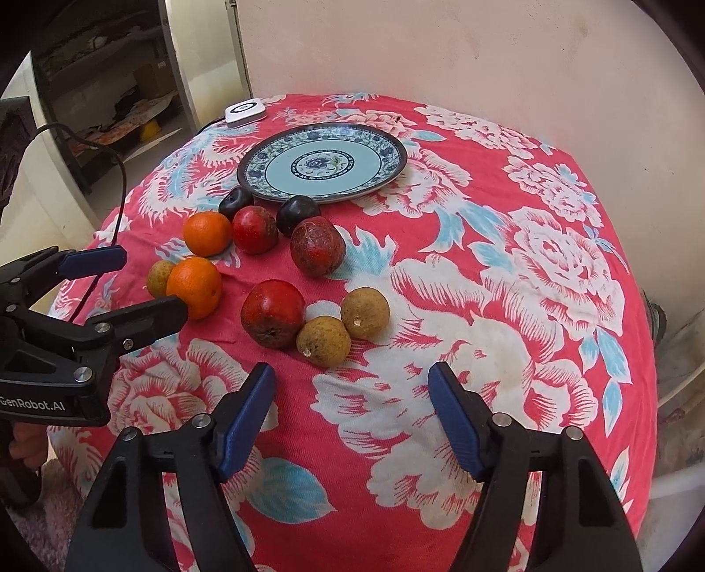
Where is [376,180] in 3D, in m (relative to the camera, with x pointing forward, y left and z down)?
(0.201, -0.019, -0.093)

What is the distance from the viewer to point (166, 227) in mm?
191

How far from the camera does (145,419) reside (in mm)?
108

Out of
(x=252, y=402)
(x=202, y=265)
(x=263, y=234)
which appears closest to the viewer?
(x=252, y=402)

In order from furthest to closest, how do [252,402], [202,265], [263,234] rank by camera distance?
[263,234], [202,265], [252,402]

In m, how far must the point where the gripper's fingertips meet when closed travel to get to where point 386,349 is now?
0.019

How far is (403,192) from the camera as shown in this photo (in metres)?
0.199

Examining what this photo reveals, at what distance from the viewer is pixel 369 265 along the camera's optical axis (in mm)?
160

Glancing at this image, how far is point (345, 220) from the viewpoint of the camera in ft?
0.597

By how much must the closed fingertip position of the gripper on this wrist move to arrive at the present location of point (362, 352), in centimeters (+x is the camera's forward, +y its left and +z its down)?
(0.4, -0.3, -0.9)

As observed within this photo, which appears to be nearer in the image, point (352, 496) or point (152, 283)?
point (352, 496)

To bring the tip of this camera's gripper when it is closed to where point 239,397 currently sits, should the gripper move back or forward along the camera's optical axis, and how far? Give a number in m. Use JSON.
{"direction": "back", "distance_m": 0.042}

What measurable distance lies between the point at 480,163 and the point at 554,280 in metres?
0.150

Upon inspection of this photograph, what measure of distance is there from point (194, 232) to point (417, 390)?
6.39 inches

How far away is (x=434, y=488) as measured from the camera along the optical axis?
9.5 cm

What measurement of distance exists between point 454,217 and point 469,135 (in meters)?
0.179

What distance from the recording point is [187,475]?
49 millimetres

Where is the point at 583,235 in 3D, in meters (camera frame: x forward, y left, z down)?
(0.180, -0.213, -0.057)

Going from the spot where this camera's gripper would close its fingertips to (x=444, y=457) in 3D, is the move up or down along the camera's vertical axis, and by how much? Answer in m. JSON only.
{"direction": "down", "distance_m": 0.036}

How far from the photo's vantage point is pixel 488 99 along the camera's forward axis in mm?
279

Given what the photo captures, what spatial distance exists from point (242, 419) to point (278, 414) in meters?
0.041

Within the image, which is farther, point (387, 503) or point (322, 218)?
point (322, 218)

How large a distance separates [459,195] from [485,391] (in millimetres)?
154

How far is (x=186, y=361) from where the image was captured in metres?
0.129

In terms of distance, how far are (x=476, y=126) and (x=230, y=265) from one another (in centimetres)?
35.1

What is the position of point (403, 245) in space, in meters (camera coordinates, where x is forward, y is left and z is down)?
(0.169, -0.032, -0.033)
